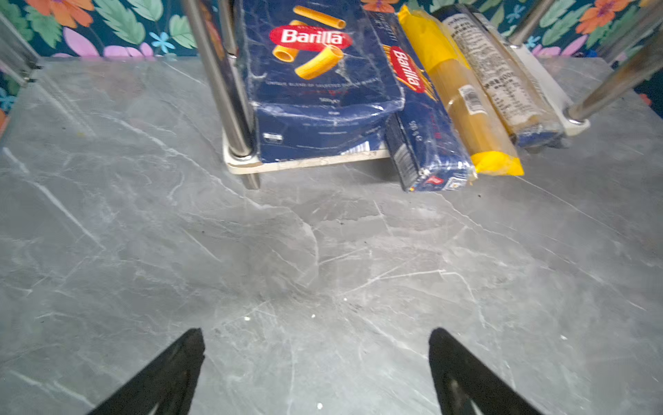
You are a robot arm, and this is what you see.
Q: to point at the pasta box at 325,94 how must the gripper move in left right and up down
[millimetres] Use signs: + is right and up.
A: [+10, +81]
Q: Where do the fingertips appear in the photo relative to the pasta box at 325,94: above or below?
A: below
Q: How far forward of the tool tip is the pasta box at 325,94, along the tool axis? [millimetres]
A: 172
